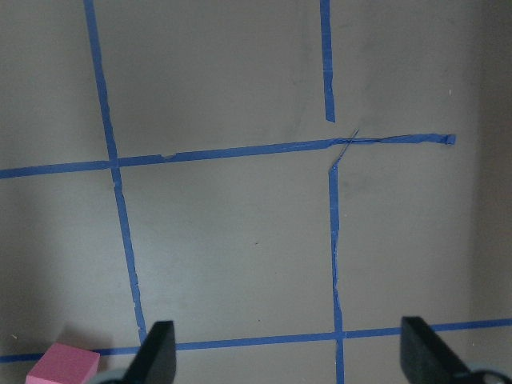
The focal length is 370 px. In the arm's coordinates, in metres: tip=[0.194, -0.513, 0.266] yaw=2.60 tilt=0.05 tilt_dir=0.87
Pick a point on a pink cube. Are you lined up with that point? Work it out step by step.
Pink cube: at (65, 364)
Going straight down, the gripper lands at: (271, 207)
Offset right in the image ≈ -0.249 m
Offset up in the image ≈ -0.183 m
Image right, in the arm's axes = (cos(yaw), sin(yaw)) = (cos(2.60), sin(2.60)) = (-0.857, 0.516)
Image up, in the arm's axes = (-sin(yaw), cos(yaw)) = (-0.516, -0.857)
Move = offset right × image right + offset up × image up = -0.249 × (-0.857, 0.516) + (-0.183) × (-0.516, -0.857) = (0.308, 0.028) m
New position = tip + move = (0.194, -0.513) + (0.308, 0.028) = (0.502, -0.485) m
Length of the move = √(0.308² + 0.028²) = 0.309 m
Lined up (within 0.02 m)? 0.309 ≥ 0.02, so no
